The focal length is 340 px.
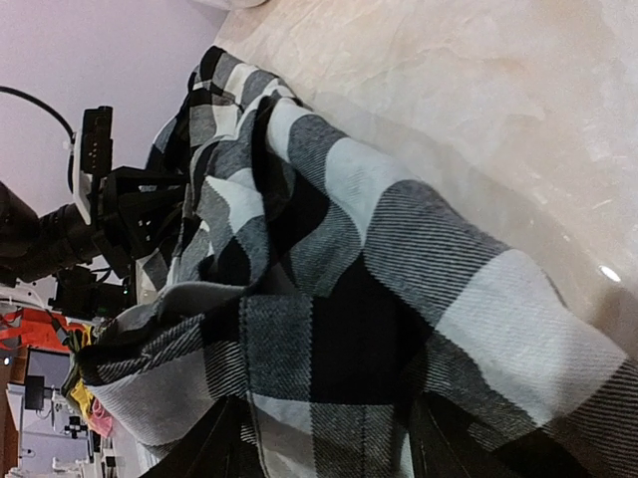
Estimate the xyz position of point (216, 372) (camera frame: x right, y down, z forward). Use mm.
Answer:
(-29, 38, 87)

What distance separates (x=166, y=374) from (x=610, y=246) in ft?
0.407

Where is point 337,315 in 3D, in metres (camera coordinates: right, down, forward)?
(0.004, 0.021, 0.089)

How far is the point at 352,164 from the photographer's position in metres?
0.110

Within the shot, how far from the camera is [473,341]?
0.229 feet

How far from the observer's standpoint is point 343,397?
0.083 meters

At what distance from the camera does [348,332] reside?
8.8 centimetres

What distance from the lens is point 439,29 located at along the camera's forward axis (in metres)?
0.125

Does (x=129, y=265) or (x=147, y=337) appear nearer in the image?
(x=147, y=337)

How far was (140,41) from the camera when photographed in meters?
0.476

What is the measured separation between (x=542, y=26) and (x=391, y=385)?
12.9 cm

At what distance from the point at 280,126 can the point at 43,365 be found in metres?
4.083

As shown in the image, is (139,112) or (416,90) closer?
(416,90)

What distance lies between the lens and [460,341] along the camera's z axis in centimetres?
7.4

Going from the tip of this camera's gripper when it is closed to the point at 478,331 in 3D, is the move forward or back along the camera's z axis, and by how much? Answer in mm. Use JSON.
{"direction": "back", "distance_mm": 25}

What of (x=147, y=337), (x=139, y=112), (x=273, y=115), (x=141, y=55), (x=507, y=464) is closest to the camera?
(x=507, y=464)

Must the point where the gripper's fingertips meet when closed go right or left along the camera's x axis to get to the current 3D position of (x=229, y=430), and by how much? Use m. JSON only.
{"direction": "left", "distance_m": 0.026}

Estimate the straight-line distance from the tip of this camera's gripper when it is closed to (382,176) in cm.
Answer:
7.3

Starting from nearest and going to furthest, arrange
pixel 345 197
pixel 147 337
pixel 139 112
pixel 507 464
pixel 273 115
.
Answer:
pixel 507 464 < pixel 147 337 < pixel 345 197 < pixel 273 115 < pixel 139 112

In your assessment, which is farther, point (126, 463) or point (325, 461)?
point (126, 463)

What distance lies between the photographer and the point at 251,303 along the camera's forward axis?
0.089 m

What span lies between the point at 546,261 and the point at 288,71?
0.217 m

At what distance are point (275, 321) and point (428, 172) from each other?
0.075 m

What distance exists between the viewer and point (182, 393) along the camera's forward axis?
86mm

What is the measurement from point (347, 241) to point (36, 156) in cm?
69.8

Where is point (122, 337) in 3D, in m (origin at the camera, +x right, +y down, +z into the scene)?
(-0.061, 0.031, 0.090)

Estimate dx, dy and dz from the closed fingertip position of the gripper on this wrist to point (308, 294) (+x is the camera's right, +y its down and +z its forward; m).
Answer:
(-0.006, -0.031, 0.036)
